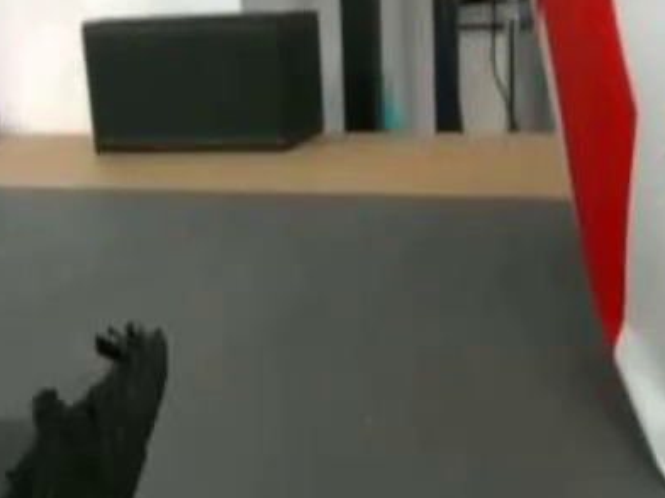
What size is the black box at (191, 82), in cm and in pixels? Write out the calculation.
True size: about 22.3 cm
Endpoints: (88, 86), (319, 79)
Size in pixels = sqrt((319 - 88)^2 + (86 - 79)^2) = 231 px
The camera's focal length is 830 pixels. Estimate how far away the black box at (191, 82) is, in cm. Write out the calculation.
Depth = focal length * true size / size in pixels = 830 * 22.3 / 231 = 80.1 cm
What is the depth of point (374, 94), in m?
1.027
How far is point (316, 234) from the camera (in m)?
0.538
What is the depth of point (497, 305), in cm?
41.2
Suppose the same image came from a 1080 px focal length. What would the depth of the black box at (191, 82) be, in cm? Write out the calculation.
Depth = focal length * true size / size in pixels = 1080 * 22.3 / 231 = 104.3 cm
